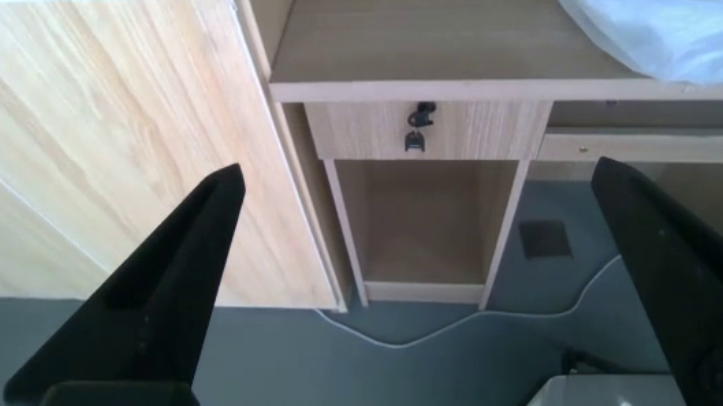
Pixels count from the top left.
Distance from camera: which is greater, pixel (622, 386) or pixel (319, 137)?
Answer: pixel (622, 386)
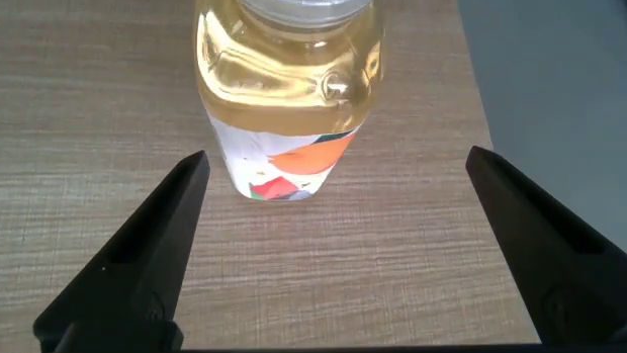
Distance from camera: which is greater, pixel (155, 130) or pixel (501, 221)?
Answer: pixel (155, 130)
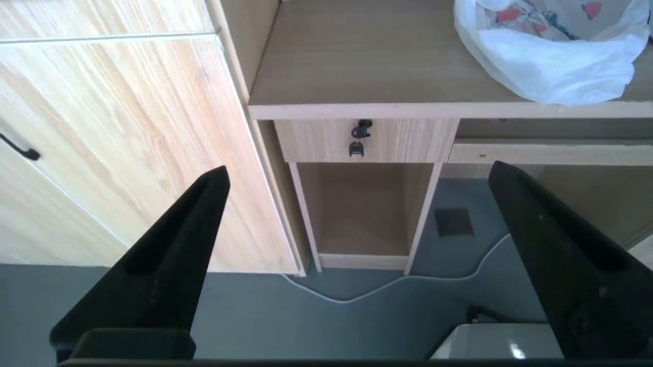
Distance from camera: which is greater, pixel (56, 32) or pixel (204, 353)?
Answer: pixel (204, 353)
